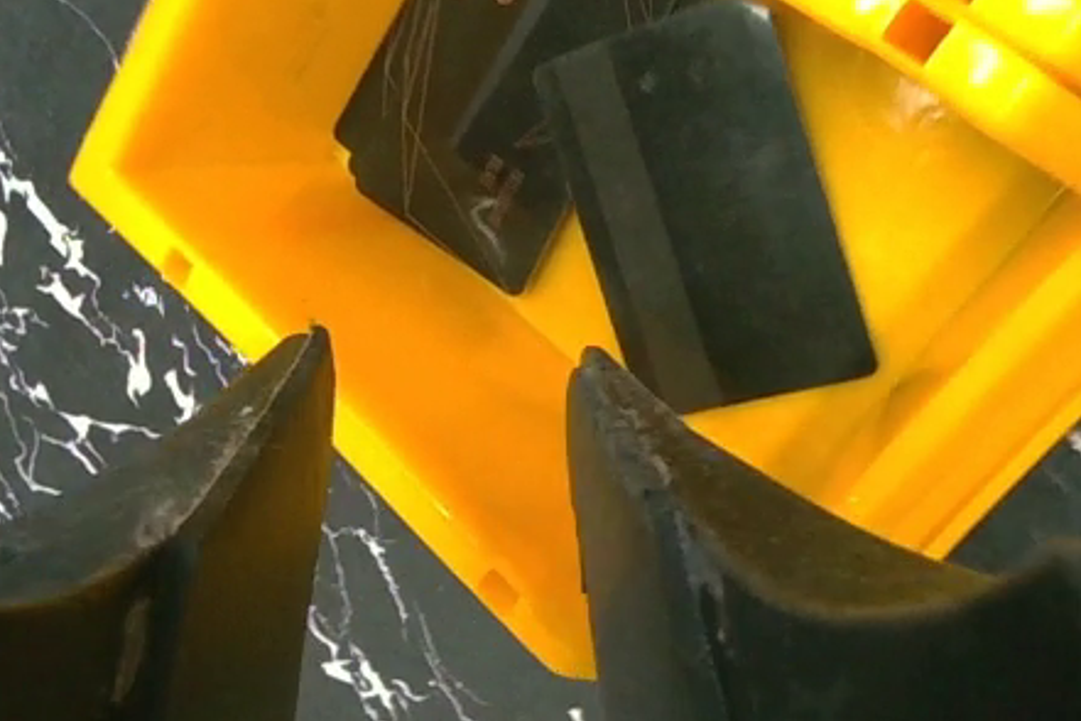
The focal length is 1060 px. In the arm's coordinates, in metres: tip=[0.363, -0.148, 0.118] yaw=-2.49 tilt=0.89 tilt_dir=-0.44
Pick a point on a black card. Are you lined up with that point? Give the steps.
Black card: pixel (670, 101)
Where the gripper would land if it went straight down: (671, 276)
Offset right in the picture ≈ -0.001 m
Offset up in the picture ≈ 0.038 m
Picture right, in the arm's axes = (cos(yaw), sin(yaw)) = (cos(-2.49), sin(-2.49)) = (-0.795, -0.606)
Picture up, in the arm's axes = (-sin(yaw), cos(yaw)) = (0.606, -0.795)
Move = offset right * picture right + offset up * picture up = -0.001 * (-0.795, -0.606) + 0.038 * (0.606, -0.795) = (0.024, -0.030) m
New position = tip + move = (0.363, -0.148) + (0.024, -0.030) = (0.387, -0.178) m
Distance to move = sqrt(0.024^2 + (-0.030)^2) = 0.038 m
Lined up (within 0.02 m)? 0.038 >= 0.02, so no
